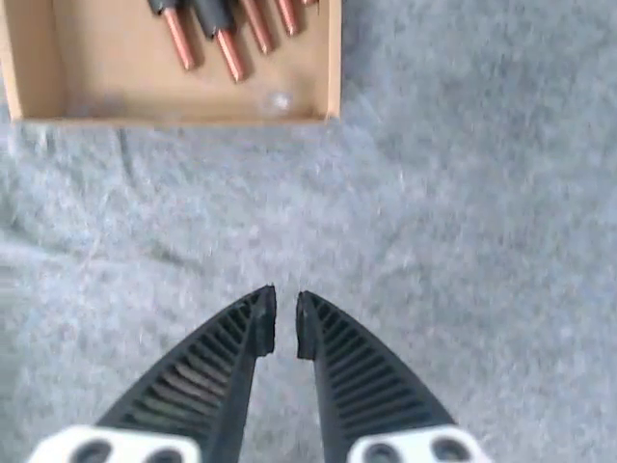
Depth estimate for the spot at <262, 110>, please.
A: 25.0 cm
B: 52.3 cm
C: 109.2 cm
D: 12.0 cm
A
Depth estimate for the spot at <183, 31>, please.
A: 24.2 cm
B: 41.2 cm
A
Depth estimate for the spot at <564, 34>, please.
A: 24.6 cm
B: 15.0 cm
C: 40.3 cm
A
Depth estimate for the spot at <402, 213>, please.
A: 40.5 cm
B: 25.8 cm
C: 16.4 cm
B
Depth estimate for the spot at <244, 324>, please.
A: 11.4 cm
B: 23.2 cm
A
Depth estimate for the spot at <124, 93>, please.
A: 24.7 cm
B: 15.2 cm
A
